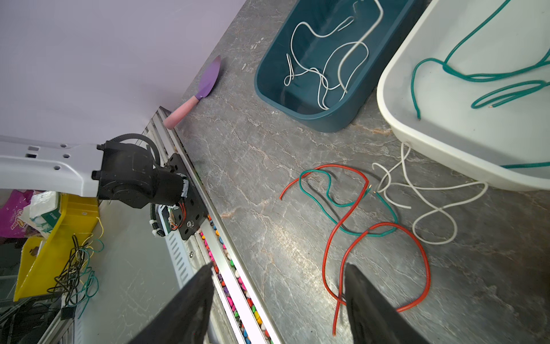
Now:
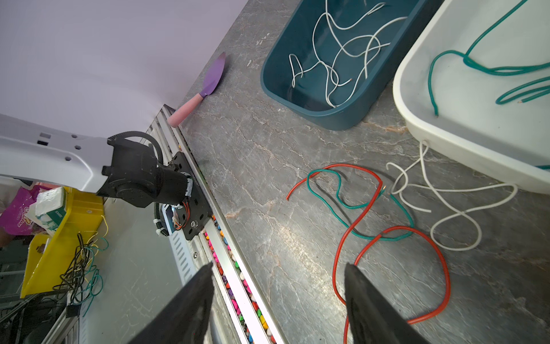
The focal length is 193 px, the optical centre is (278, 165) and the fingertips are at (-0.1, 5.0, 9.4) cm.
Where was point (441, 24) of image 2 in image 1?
[422, 33]
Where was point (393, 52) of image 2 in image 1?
[378, 59]
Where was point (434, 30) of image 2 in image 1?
[416, 38]
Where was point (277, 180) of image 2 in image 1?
[271, 180]
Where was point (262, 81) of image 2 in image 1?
[256, 84]
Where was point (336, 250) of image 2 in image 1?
[325, 246]
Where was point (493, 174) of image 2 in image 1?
[468, 173]
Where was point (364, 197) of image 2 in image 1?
[352, 196]
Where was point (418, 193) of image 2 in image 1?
[402, 191]
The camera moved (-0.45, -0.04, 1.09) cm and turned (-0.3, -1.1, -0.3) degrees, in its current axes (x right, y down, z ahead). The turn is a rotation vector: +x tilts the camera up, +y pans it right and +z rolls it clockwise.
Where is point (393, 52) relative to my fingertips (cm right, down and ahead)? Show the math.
Same point in image 1: (378, 59)
Lens distortion: small
With the camera's turn undone = (378, 59) rotated by (0.3, 1.1, 0.3) degrees = (384, 57)
Parallax in x = 384 − 393 = -9 px, too small to triangulate
Depth ≈ 19.3 cm
Right of the camera ≈ 11.5 cm
Down from the camera ≈ -10.5 cm
From the fingertips = (right, down, depth) − fingertips = (11.5, -10.5, 19.3) − (-0.1, 5.0, 9.4) = (11.6, -15.5, 9.9) cm
Is that point where the fingertips would close? no
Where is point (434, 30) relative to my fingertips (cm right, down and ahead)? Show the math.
Same point in image 1: (416, 38)
Lens distortion: small, but non-square pixels can throw off triangulation
Depth ≈ 17.8 cm
Right of the camera ≈ 14.5 cm
Down from the camera ≈ -11.7 cm
From the fingertips = (right, down, depth) − fingertips = (14.5, -11.7, 17.8) − (-0.1, 5.0, 9.4) = (14.6, -16.7, 8.4) cm
Is that point where the fingertips would close? no
